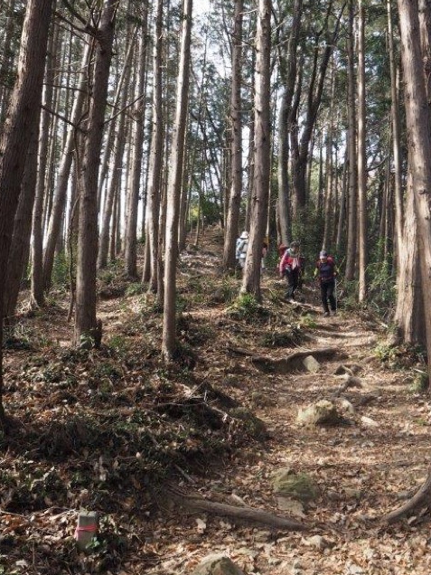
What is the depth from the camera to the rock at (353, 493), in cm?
549.6
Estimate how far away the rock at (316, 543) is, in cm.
462.1
